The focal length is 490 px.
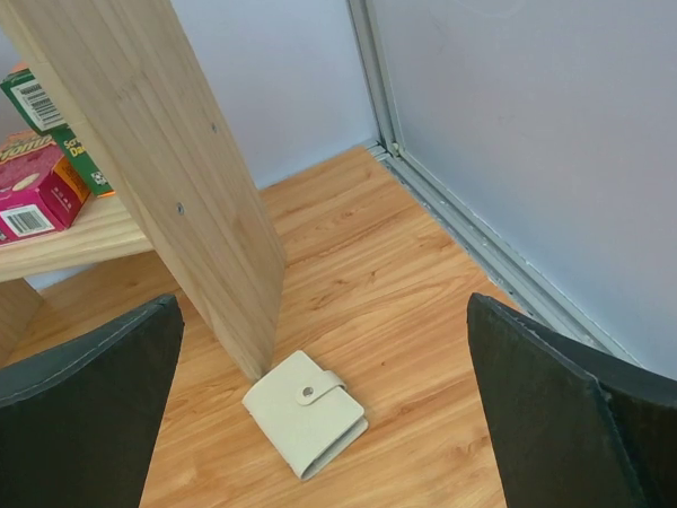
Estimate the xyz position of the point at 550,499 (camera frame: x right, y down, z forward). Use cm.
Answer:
(4.2, 4.9, 9.7)

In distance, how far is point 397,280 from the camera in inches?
21.52

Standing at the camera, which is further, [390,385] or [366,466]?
[390,385]

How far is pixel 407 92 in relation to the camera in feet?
2.23

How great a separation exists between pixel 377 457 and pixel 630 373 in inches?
13.99

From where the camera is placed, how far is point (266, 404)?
0.45 meters

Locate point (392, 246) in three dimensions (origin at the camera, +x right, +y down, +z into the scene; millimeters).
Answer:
(64, -9, 590)

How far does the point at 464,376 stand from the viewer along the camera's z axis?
1.448 feet

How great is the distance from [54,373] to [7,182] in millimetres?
386

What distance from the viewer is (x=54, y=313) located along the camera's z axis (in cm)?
67.0

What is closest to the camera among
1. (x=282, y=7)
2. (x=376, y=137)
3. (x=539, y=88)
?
(x=539, y=88)

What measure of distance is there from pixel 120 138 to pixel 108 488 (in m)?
0.26

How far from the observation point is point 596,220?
0.41 metres

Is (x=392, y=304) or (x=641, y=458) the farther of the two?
(x=392, y=304)

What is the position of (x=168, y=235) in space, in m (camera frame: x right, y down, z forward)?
(-0.125, -0.014, 0.353)

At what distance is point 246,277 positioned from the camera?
1.569 feet

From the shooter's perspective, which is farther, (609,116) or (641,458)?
(609,116)

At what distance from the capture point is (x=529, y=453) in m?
0.11

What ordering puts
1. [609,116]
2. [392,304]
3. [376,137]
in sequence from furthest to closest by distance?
[376,137], [392,304], [609,116]

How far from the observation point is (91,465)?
3.64 inches

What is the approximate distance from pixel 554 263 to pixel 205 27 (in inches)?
20.56

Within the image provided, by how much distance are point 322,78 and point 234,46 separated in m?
0.14

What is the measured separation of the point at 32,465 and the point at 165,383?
0.199 ft
